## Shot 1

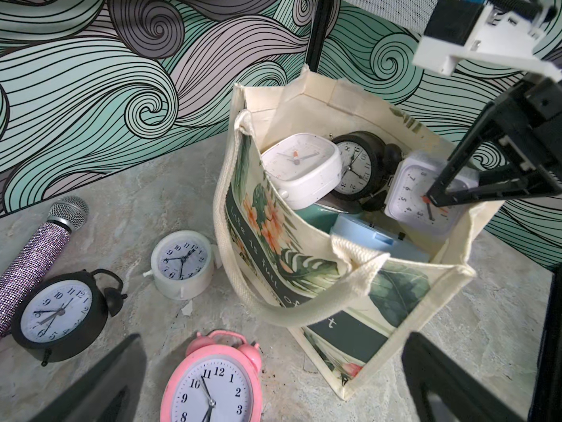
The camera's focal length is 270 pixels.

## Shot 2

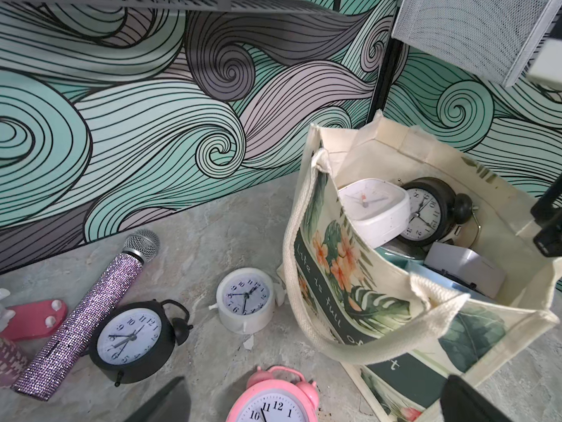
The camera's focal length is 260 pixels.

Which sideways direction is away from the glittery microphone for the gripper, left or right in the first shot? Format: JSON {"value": "right"}
